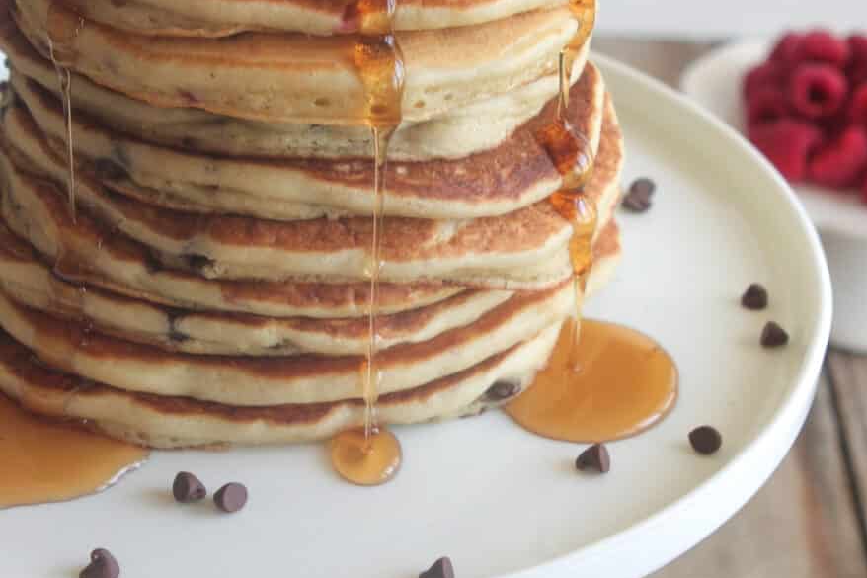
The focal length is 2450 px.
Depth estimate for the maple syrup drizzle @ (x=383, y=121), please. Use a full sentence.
Relative to the camera, the maple syrup drizzle @ (x=383, y=121) sits at a depth of 40 cm.

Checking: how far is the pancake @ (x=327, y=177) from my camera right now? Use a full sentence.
The camera is separated from the pancake @ (x=327, y=177) by 41 cm.

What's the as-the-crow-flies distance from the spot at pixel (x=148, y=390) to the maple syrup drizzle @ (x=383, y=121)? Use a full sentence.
Measured point to point, the spot at pixel (x=148, y=390) and the maple syrup drizzle @ (x=383, y=121) are 7 cm apart.

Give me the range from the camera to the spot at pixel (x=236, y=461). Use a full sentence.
Relative to the camera, the spot at pixel (x=236, y=461) sits at a depth of 43 cm.

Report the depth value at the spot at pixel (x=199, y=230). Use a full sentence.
The spot at pixel (x=199, y=230) sits 42 cm from the camera.

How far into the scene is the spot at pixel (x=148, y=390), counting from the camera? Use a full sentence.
The image puts the spot at pixel (x=148, y=390) at a depth of 43 cm.

